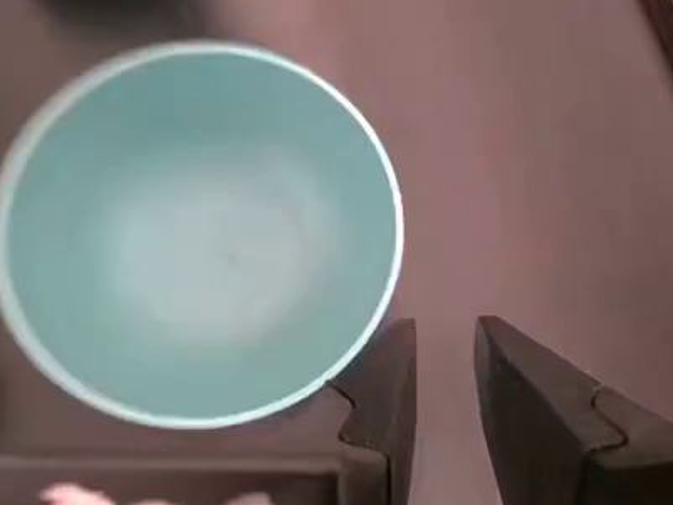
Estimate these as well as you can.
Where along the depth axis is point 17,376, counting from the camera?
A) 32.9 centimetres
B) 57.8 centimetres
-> A) 32.9 centimetres
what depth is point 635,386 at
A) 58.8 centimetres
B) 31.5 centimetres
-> B) 31.5 centimetres
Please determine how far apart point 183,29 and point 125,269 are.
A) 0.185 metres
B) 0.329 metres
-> A) 0.185 metres
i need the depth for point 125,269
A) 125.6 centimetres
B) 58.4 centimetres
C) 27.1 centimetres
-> C) 27.1 centimetres
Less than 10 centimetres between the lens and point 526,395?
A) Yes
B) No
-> A) Yes
